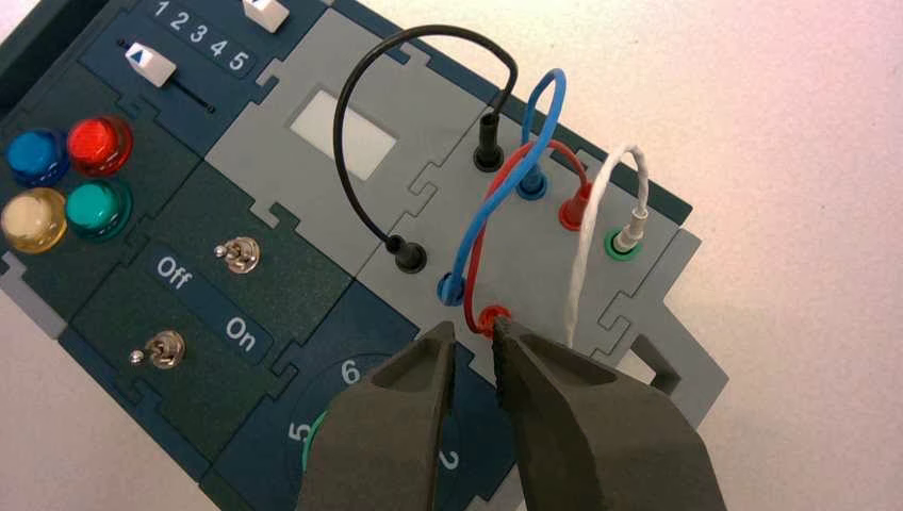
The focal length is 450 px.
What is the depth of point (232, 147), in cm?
21.7
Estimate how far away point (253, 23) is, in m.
0.23
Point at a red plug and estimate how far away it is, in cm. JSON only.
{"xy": [572, 208], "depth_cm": 18.5}
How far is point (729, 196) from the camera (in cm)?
26.8
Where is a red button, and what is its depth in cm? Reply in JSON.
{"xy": [98, 144], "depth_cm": 21.7}
